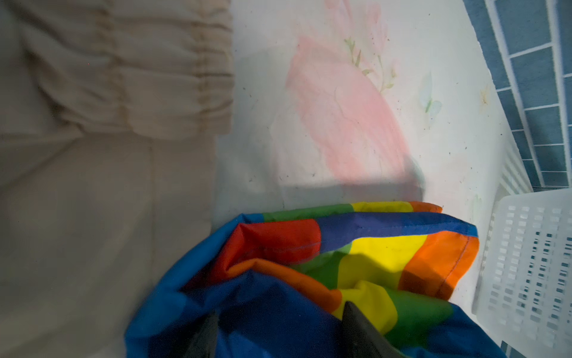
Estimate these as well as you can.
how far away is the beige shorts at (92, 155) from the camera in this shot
2.6 inches from the camera.

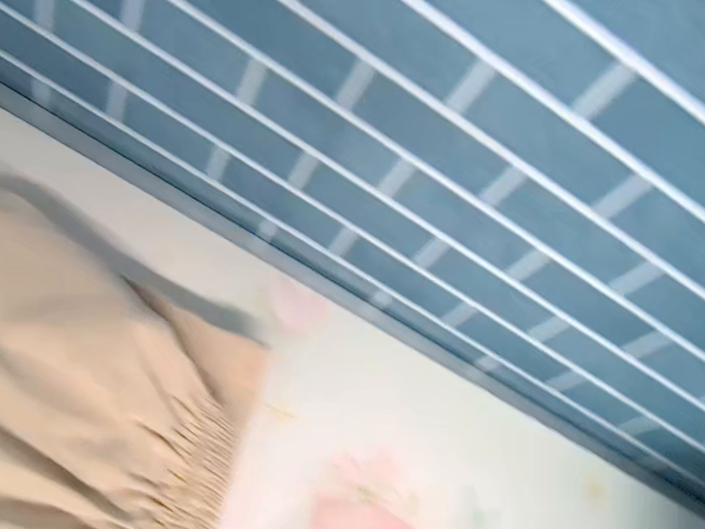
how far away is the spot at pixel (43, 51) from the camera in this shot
16.3 inches from the camera.

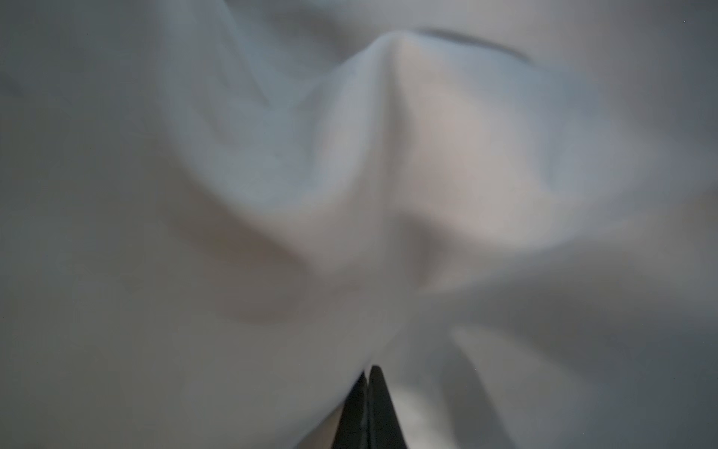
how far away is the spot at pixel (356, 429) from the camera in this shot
2.5 inches from the camera.

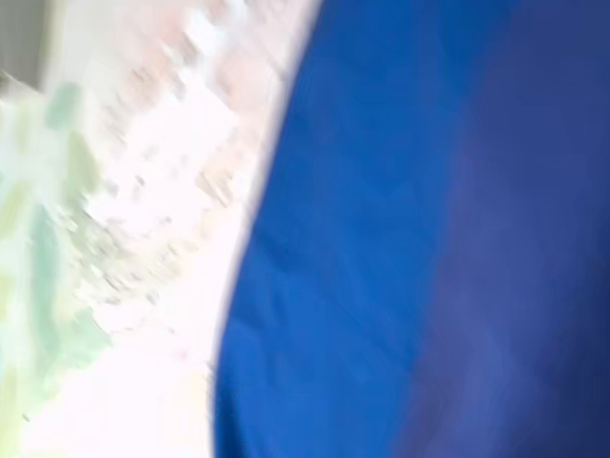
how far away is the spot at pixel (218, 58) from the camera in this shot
6.1 inches from the camera.

